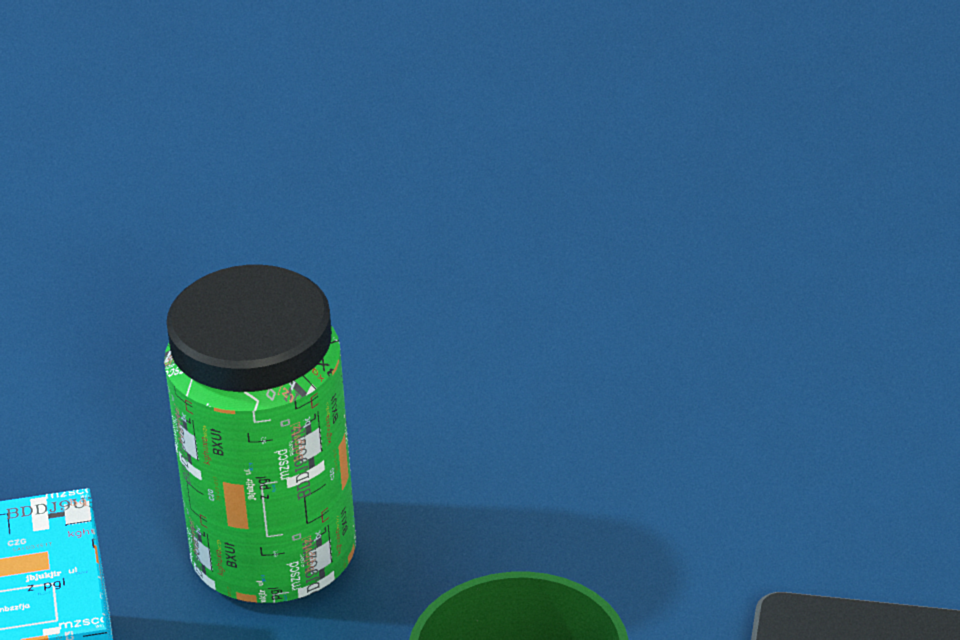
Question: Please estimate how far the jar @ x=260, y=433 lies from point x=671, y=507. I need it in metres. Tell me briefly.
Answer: The vector from the jar @ x=260, y=433 to point x=671, y=507 has a length of 0.188 m.

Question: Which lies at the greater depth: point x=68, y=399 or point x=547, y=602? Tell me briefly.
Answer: Given point x=68, y=399 and point x=547, y=602, the farther one from the lens is point x=68, y=399.

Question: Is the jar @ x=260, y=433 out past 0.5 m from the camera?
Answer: Yes.

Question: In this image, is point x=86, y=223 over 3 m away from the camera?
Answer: No.

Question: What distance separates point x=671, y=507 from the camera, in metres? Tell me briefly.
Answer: Point x=671, y=507 appears at a camera distance of 1.157 m.

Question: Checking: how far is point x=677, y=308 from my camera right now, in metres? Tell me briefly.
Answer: Seen from the camera, point x=677, y=308 lies at a depth of 1.255 m.

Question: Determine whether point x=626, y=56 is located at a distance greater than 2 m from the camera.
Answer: No.

